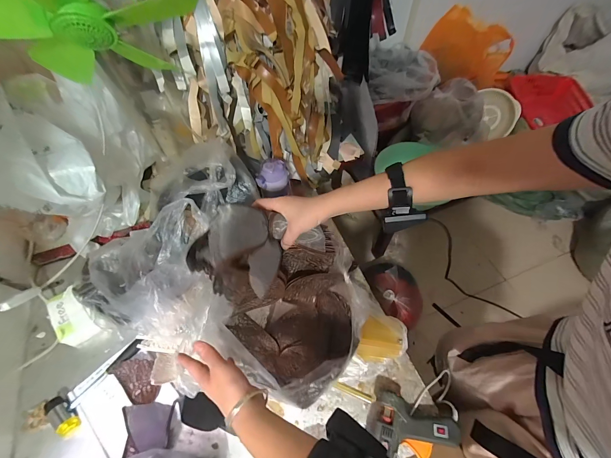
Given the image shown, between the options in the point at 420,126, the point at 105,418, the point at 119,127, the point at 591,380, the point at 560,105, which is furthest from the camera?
the point at 560,105

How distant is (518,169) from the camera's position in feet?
1.12

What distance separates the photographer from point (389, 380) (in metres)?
0.60

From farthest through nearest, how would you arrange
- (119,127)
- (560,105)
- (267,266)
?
(560,105) → (119,127) → (267,266)

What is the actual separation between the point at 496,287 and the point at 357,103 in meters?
1.25

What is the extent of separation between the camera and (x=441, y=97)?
0.99 meters

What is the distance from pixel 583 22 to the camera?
1.35 m

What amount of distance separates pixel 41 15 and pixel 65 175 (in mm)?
303

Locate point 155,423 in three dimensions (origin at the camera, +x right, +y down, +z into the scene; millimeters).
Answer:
(-296, 384, 557)

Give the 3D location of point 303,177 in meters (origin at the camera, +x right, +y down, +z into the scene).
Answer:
(-0.005, -0.160, 0.865)

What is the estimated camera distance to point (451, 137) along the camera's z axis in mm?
1054

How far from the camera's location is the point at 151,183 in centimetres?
86.7

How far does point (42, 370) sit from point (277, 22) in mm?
934

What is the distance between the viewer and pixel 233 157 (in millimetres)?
702

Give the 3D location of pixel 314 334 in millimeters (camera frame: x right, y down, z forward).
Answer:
(19, 224, 598)

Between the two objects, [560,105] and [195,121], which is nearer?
[195,121]

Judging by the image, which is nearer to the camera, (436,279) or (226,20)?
(226,20)

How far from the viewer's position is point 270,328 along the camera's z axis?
60.6 cm

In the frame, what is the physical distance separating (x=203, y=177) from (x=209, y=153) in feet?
0.54

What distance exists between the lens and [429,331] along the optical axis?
1.30m

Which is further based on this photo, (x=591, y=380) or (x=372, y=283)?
(x=372, y=283)

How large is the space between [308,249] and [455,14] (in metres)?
1.34

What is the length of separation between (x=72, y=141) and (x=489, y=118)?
1450 millimetres
